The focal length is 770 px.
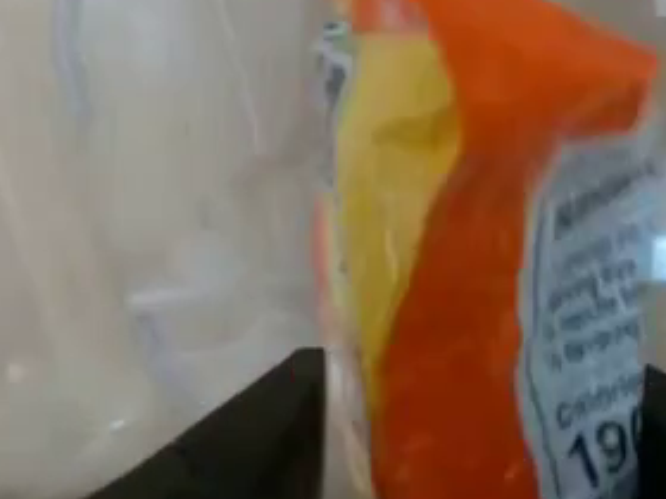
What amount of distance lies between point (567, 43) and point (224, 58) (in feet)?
0.436

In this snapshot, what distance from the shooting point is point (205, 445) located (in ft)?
0.244

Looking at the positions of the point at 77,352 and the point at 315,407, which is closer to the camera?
the point at 315,407

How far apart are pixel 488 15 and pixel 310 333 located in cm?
15.2

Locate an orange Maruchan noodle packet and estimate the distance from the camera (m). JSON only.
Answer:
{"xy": [479, 405], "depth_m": 0.072}

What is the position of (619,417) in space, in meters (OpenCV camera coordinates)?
(0.029, 0.017, 0.077)

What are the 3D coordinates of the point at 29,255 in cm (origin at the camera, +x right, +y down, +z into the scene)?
(-8.8, 0.2, 22.8)

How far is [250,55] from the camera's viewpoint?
18.9 centimetres

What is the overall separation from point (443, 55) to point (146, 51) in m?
0.143

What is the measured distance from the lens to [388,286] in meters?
0.070

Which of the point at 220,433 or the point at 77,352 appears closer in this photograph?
the point at 220,433

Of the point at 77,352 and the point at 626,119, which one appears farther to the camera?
the point at 77,352

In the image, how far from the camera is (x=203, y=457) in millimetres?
71

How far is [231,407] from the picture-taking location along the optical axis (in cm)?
8.5

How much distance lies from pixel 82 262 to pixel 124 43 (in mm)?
65

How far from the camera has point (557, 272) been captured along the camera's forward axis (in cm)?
7.1

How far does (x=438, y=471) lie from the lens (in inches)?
2.84

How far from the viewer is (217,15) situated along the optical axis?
187mm
